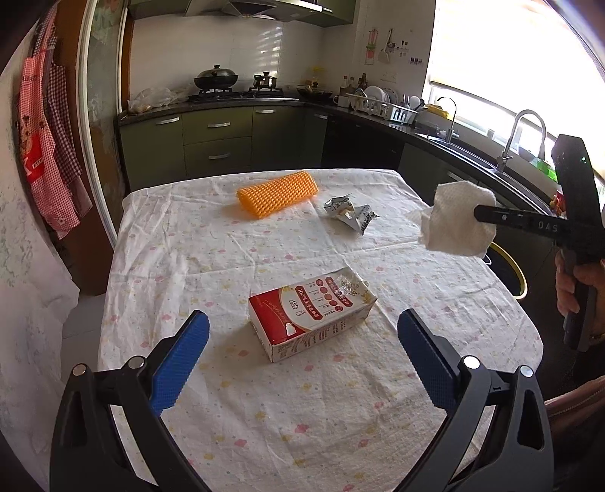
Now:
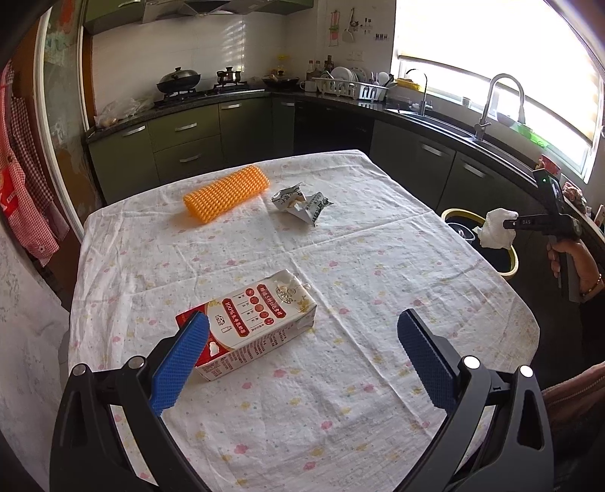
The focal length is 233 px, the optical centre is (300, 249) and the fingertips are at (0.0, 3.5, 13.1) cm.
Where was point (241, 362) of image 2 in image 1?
[305, 346]
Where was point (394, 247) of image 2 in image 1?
[428, 261]
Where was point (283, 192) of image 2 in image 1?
[334, 200]
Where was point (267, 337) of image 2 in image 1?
[332, 323]
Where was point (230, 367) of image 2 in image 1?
[294, 350]
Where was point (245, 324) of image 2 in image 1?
[317, 309]
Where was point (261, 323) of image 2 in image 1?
[331, 309]
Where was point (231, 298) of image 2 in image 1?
[304, 286]
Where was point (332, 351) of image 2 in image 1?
[382, 341]
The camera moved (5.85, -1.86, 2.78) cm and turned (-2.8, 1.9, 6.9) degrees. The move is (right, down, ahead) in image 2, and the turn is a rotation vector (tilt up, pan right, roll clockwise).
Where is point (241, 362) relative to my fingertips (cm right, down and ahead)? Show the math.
Match in image 1: (305, 346)
Lens distortion: too large to triangulate
Depth by eye ≈ 17.5 cm
Right of the camera ≈ -4.9 cm
Down from the camera ≈ 9.4 cm
From the fingertips = (right, down, depth) − fingertips = (-4.9, 9.4, 17.5) − (0.0, 3.5, 13.1) = (-4.9, 5.9, 4.4) cm
Between the fingers? no
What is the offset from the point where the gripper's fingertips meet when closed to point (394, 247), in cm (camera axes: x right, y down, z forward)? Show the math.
Match in image 1: (428, 261)
Lens distortion: too large to triangulate
Depth by eye ≈ 30.6 cm
Right of the camera ≈ 13.1 cm
Down from the camera ≈ -0.3 cm
From the fingertips = (right, down, depth) − fingertips = (13.1, -0.3, 30.6) − (0.0, 3.5, 13.1) = (13.1, -3.8, 17.5) cm
Between the fingers? no
